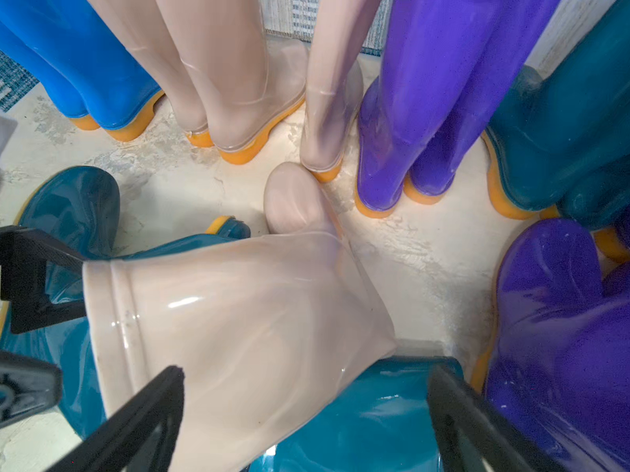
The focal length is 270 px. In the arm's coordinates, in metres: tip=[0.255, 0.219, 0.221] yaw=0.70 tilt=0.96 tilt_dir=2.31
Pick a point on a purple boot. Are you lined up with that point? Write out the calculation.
Purple boot: at (587, 380)
Where the gripper would land if lowered vertically: (317, 387)
Offset right in the picture ≈ 0.153 m
Offset up in the picture ≈ 0.005 m
Picture right, in the arm's axes = (cos(yaw), sin(yaw)) = (cos(0.70), sin(0.70)) = (0.765, 0.644)
Picture up, in the arm's axes = (-sin(yaw), cos(yaw)) = (-0.644, 0.765)
Move = offset right × picture right + offset up × picture up = 0.153 × (0.765, 0.644) + 0.005 × (-0.644, 0.765) = (0.114, 0.102) m
Goal = tip + move = (0.255, 0.219) + (0.114, 0.102) = (0.369, 0.321) m
Length of the move = √(0.114² + 0.102²) = 0.153 m
Lined up (within 0.02 m)? 0.153 ≥ 0.02, so no
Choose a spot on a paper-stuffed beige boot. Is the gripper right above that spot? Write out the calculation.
Paper-stuffed beige boot: at (346, 17)
Where the gripper would land if lowered vertically: (317, 387)
Offset right in the picture ≈ 0.026 m
Offset up in the picture ≈ 0.212 m
Picture right, in the arm's axes = (cos(yaw), sin(yaw)) = (cos(0.70), sin(0.70)) = (0.765, 0.644)
Picture up, in the arm's axes = (-sin(yaw), cos(yaw)) = (-0.644, 0.765)
Move = offset right × picture right + offset up × picture up = 0.026 × (0.765, 0.644) + 0.212 × (-0.644, 0.765) = (-0.117, 0.179) m
Goal = tip + move = (0.255, 0.219) + (-0.117, 0.179) = (0.138, 0.398) m
Length of the move = √((-0.117)² + 0.179²) = 0.214 m
Lined up (within 0.02 m)? 0.214 ≥ 0.02, so no
